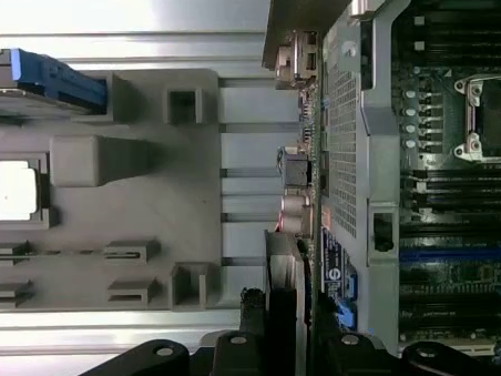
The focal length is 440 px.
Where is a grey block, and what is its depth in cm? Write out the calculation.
Pixel: (83, 160)
Endpoints: (100, 136), (100, 185)
Size in pixels = 185 - 136 = 49 px
True size ≈ 2.7 cm
Distance from the camera = focal length · true size / size in pixels = 440 · 2.7 / 49 = 24.2 cm
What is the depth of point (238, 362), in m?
0.095
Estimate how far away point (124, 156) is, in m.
0.304
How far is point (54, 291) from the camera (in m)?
0.382
